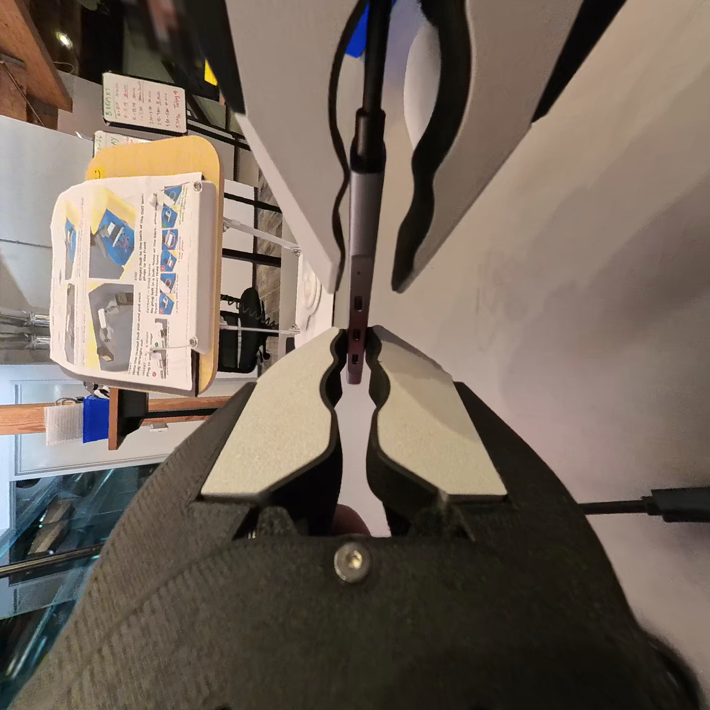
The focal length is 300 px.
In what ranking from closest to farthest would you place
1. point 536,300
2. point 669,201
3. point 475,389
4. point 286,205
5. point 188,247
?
point 286,205 < point 669,201 < point 536,300 < point 475,389 < point 188,247

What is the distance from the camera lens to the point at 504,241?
0.196 metres

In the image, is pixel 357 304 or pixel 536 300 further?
pixel 536 300

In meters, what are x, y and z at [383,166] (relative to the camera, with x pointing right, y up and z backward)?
(0.007, 0.046, -0.073)

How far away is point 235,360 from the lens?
2189mm

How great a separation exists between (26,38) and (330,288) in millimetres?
7677

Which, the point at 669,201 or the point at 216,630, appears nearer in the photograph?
the point at 216,630

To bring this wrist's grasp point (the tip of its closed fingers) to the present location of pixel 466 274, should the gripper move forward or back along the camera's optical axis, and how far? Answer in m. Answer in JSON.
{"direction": "forward", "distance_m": 0.081}

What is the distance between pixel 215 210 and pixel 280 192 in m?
0.366

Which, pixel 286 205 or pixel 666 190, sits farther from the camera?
pixel 666 190

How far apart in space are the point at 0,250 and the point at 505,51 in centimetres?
523.3

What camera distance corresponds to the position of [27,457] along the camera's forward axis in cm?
306.3

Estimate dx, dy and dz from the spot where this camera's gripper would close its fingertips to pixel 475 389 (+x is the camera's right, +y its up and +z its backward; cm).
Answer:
(8.6, -3.5, -7.2)

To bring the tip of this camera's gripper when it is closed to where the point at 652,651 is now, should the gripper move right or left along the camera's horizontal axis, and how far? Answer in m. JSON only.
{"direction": "right", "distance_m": 0.043}

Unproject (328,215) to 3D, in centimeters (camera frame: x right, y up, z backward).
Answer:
(-0.7, 3.9, -8.4)

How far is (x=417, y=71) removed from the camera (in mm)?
95

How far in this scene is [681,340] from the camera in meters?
0.125

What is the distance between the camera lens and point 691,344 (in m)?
0.122

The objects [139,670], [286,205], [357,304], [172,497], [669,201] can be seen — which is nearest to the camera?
[139,670]

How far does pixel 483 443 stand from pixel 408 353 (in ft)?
0.139

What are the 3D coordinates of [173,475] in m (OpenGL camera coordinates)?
(-0.041, -0.027, -0.067)

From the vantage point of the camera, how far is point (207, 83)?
228.4 cm

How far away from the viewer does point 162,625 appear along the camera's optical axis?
0.139ft

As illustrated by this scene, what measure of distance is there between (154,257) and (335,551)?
477mm

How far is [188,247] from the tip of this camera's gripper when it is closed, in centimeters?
34.8

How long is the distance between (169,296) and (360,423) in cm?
30.3

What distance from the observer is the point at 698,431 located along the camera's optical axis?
0.393ft
